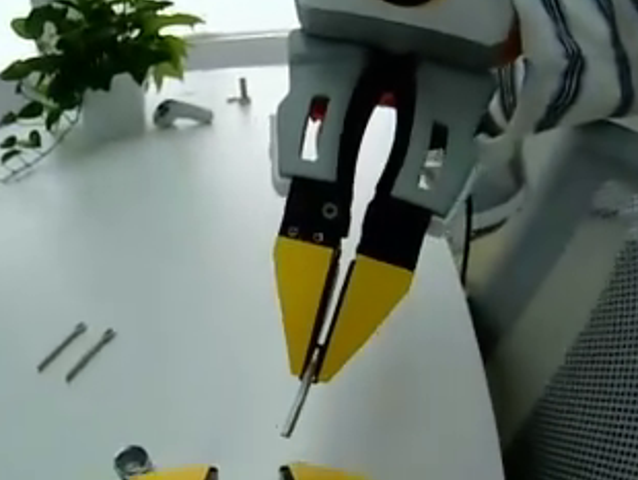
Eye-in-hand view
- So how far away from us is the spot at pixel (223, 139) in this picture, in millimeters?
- 710 mm
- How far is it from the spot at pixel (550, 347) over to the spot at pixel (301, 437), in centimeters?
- 18.1 cm
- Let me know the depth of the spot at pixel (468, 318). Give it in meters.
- 0.297 m
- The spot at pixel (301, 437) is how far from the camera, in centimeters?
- 20.7 cm
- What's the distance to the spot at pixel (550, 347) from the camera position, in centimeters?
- 26.4 cm
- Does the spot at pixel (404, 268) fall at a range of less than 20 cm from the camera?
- Yep
